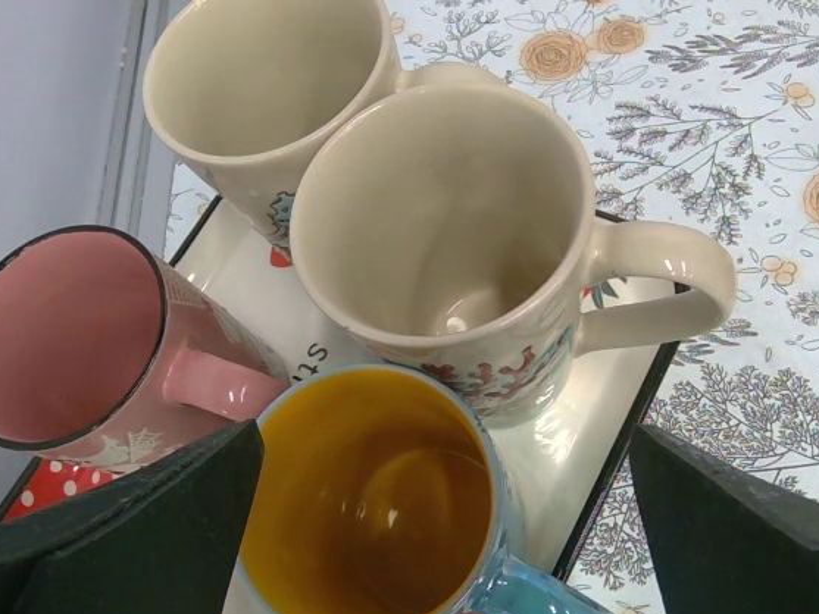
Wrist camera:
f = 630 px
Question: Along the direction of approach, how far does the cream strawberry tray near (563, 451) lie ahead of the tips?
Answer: About 74 millimetres

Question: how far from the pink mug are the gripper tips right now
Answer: About 189 millimetres

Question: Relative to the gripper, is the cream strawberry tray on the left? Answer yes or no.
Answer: No

